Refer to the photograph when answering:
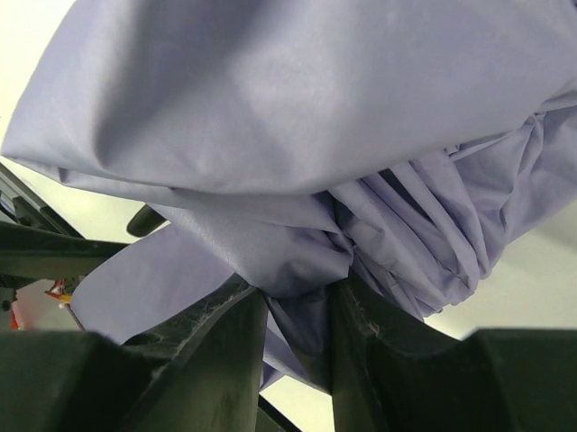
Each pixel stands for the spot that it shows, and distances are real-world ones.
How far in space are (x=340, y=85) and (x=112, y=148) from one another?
54 millimetres

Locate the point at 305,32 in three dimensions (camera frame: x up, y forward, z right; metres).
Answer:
(0.038, 0.081, 0.004)

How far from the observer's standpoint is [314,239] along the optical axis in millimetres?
115

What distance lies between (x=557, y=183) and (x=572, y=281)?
0.05m

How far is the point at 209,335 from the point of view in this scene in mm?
72

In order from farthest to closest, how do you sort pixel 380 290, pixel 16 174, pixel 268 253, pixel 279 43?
pixel 16 174
pixel 380 290
pixel 268 253
pixel 279 43

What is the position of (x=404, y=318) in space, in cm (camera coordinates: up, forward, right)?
(-2.3, 8.5, 2.6)

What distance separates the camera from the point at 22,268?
0.20 metres

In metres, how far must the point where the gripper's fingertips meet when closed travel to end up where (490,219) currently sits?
0.08

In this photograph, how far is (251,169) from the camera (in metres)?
0.09

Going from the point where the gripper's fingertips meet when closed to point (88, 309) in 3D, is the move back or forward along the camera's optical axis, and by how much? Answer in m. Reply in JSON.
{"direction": "forward", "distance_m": 0.031}

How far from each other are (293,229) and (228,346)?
4.4cm

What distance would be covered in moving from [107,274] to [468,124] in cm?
16.4

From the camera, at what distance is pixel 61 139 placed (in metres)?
0.10

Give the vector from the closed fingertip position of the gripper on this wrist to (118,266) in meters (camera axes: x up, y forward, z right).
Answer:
(-0.006, 0.033, -0.082)

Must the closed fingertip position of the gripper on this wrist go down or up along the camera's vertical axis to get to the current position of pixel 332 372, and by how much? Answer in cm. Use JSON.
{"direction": "down", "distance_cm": 3.1}

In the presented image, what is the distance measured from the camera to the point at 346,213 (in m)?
0.12

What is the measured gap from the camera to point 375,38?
8.0 cm

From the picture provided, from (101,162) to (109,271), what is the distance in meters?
0.11

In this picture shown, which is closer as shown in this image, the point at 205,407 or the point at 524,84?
the point at 205,407

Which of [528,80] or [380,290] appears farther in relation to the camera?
[380,290]

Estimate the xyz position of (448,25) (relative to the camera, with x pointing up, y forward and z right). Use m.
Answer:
(0.041, 0.082, 0.035)

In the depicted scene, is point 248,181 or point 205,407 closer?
point 205,407

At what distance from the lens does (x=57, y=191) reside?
486mm

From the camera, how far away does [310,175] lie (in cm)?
9.2

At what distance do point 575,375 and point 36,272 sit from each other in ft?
0.77

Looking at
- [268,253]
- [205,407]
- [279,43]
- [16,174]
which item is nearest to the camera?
[205,407]
